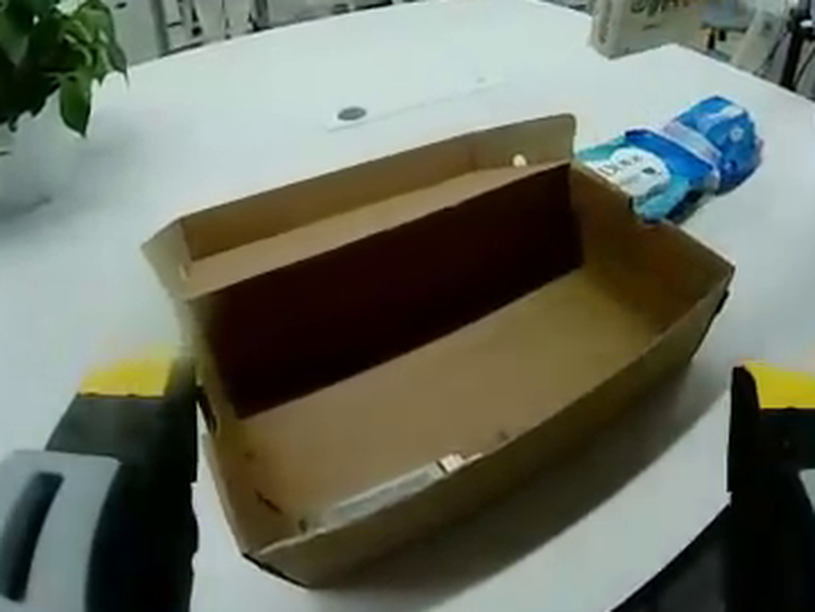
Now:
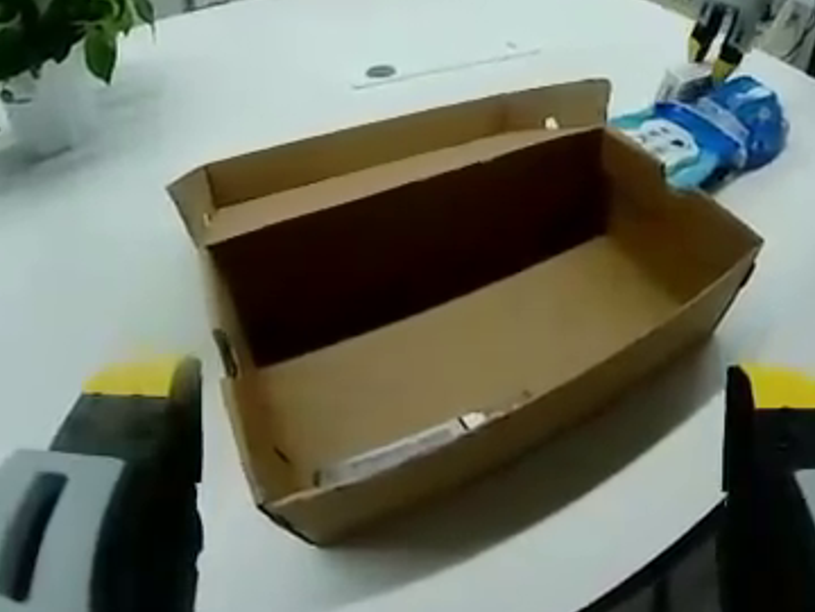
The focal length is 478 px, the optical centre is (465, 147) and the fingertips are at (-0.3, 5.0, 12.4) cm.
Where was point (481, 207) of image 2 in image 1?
[452, 250]
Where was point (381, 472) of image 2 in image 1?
[361, 518]
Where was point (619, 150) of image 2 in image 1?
[586, 186]
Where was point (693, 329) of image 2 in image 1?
[670, 360]
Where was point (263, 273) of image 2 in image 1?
[242, 325]
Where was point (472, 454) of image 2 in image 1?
[452, 495]
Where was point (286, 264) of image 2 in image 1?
[264, 315]
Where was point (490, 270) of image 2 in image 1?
[467, 310]
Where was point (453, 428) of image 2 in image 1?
[432, 472]
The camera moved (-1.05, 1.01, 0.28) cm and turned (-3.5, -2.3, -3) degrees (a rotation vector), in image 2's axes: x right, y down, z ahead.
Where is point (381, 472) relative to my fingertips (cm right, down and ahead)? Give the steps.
Same point in image 1: (361, 518)
Lens distortion: too large to triangulate
Estimated depth ≈ 14.3 cm
Right of the camera ≈ -3.1 cm
Down from the camera ≈ 11.8 cm
Offset = (right, down, depth) - fingertips = (-3.1, 11.8, 14.3) - (-0.3, 5.0, 12.4) = (-2.8, 6.8, 1.9) cm
Between the fingers? no
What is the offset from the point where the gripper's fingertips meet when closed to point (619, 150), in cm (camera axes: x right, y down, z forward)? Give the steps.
Same point in image 1: (586, 186)
Lens distortion: too large to triangulate
Estimated depth ≈ 33.7 cm
Right of the camera ≈ 11.2 cm
Down from the camera ≈ 0.2 cm
Offset = (right, down, depth) - fingertips = (11.2, 0.2, 33.7) - (-0.3, 5.0, 12.4) = (11.5, -4.8, 21.3) cm
Between the fingers? no
